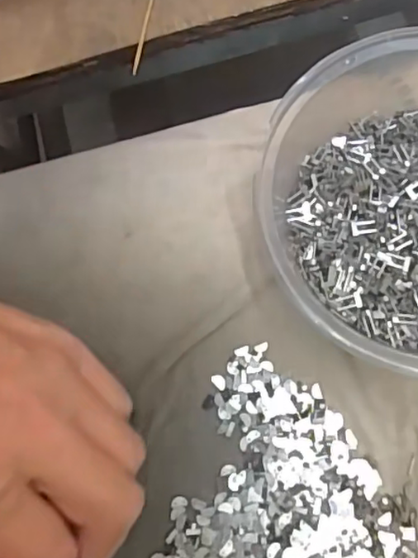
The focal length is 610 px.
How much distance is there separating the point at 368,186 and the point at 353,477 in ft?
0.394

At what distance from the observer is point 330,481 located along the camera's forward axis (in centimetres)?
25.6

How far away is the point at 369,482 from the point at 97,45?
0.781 feet

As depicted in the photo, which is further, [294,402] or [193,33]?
[193,33]

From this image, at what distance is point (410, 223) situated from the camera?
0.231 metres

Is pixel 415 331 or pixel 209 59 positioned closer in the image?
pixel 415 331

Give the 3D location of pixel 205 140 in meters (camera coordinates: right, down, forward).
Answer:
(-0.001, -0.073, 0.310)

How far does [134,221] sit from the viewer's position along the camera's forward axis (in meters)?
0.305

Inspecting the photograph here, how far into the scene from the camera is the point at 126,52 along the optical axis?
0.989 feet

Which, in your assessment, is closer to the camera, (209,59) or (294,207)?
(294,207)

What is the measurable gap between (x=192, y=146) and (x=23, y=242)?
3.68 inches

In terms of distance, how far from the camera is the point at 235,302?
28.4 cm

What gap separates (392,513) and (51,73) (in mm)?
255

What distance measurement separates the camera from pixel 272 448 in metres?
0.264

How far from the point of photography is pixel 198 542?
10.28 inches

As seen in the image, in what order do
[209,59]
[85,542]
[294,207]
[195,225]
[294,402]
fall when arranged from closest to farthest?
[85,542] < [294,207] < [294,402] < [195,225] < [209,59]

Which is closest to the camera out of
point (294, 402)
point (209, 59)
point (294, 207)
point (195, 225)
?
point (294, 207)

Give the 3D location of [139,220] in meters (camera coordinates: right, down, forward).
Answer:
(-0.033, -0.030, 0.304)

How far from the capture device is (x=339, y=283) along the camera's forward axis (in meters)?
0.235

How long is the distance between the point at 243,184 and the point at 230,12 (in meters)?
0.088

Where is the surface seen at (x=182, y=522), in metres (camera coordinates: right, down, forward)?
(-0.008, 0.096, 0.264)

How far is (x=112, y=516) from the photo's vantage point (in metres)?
0.218

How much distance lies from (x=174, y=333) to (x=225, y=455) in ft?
0.186
